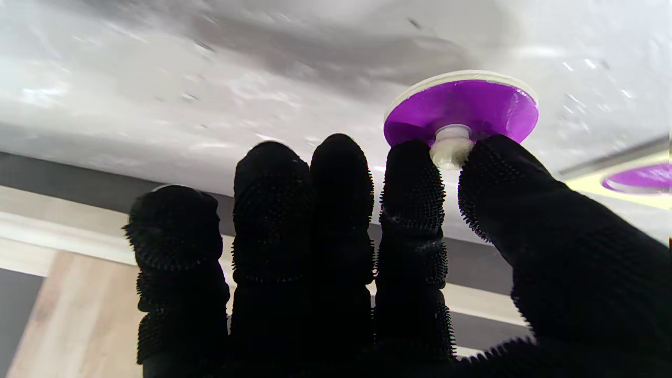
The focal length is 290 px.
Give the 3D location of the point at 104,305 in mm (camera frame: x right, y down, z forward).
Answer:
(-288, 143, 359)

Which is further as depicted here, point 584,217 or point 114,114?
point 114,114

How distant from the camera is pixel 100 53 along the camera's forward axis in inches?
4.75

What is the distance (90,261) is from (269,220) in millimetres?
420

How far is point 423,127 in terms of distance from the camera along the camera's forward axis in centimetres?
9.5

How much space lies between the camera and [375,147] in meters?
0.17

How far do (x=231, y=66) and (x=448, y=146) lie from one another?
8.8cm

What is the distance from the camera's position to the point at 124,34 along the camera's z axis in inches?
4.17

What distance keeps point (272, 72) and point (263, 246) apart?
0.07 meters

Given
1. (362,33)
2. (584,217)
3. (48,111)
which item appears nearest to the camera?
(584,217)

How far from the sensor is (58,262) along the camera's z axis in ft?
1.20

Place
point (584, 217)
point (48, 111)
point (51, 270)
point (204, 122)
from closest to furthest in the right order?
1. point (584, 217)
2. point (204, 122)
3. point (48, 111)
4. point (51, 270)

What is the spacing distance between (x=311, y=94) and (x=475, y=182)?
0.254 ft

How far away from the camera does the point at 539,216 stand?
0.06 meters

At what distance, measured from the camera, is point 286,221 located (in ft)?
0.26

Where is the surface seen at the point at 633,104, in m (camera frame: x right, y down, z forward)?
(0.102, -0.030, 0.095)

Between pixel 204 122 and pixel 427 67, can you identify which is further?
pixel 204 122

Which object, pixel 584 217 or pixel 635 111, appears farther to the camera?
pixel 635 111

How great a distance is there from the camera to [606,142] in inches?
4.71

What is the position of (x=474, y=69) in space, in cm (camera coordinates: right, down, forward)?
(4.6, -3.9, 9.1)

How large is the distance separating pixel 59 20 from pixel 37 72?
6.7cm

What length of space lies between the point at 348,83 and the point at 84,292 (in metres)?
0.44

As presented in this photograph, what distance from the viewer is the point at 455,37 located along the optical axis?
0.269ft
